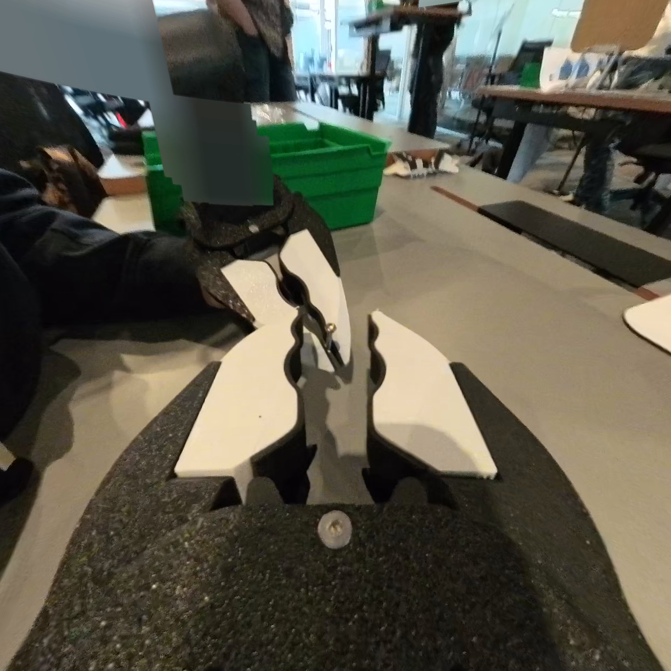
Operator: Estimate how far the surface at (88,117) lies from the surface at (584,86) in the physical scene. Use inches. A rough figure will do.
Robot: approx. 187 inches
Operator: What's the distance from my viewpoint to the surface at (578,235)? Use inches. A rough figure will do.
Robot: approx. 16 inches
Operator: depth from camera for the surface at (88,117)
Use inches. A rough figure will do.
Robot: approx. 130 inches
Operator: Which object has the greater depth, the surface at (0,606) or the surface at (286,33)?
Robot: the surface at (286,33)
